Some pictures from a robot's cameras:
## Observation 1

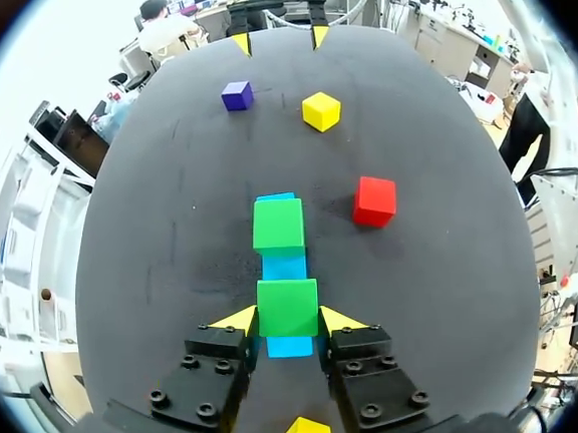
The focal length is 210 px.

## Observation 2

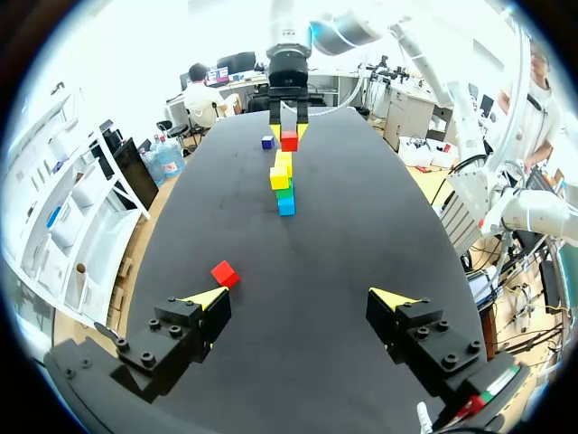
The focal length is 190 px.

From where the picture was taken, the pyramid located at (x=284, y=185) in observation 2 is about 33.4 cm away.
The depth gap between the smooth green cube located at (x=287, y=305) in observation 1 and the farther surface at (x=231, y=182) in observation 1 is 11.2 cm.
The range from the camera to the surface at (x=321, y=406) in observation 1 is 12.0 cm.
